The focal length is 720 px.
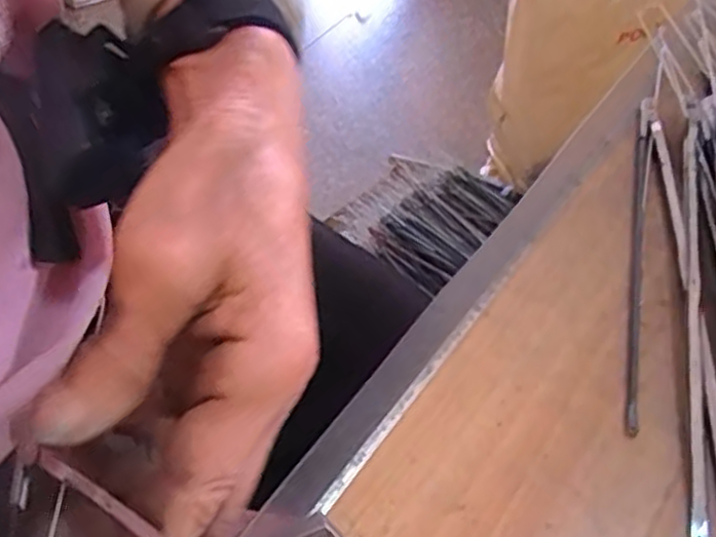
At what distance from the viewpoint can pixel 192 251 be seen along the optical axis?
194 millimetres

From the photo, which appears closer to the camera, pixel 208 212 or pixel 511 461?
pixel 208 212

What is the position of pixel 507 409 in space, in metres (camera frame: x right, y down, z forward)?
(0.050, 0.047, 0.241)

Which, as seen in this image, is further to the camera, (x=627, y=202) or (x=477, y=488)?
(x=627, y=202)

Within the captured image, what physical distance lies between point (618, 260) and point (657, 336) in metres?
0.035

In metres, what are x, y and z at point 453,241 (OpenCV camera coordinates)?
(0.118, -0.033, 0.898)

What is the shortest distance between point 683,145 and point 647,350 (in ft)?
0.341

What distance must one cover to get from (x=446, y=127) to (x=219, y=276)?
1149 millimetres

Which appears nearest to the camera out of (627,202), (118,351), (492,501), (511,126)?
(118,351)

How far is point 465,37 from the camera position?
4.811ft

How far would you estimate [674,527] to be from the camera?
21.7cm

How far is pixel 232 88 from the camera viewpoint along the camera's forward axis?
0.750ft

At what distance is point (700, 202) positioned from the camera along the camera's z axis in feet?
0.954

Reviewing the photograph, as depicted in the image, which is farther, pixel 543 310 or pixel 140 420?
pixel 543 310

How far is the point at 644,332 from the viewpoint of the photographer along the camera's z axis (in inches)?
10.24

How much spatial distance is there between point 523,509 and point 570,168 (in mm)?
153

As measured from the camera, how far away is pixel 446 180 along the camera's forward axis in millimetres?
971

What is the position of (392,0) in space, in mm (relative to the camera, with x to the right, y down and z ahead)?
(79, -611, 1655)

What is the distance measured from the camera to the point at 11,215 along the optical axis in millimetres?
292

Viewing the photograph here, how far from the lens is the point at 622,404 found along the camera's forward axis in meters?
0.241

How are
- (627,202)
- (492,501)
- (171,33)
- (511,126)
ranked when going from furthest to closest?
(511,126) > (627,202) > (171,33) > (492,501)

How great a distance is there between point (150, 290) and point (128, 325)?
0.47 inches

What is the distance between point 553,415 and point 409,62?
1.369 meters
